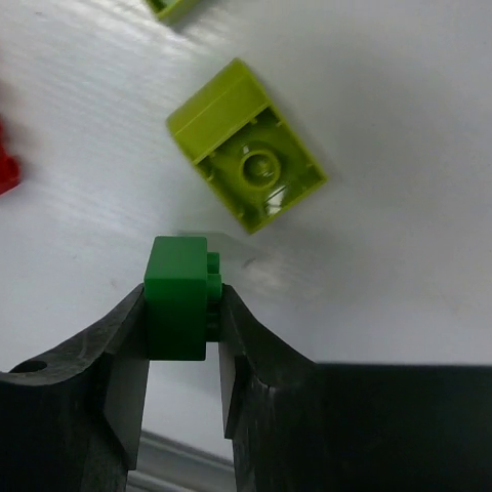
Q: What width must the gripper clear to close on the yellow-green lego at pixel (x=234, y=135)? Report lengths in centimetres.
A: That'd be about 3.0 cm.
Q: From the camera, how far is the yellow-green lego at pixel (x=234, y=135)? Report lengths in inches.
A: 5.0 in or so.
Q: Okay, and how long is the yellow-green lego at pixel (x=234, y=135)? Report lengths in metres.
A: Best guess, 0.047 m.
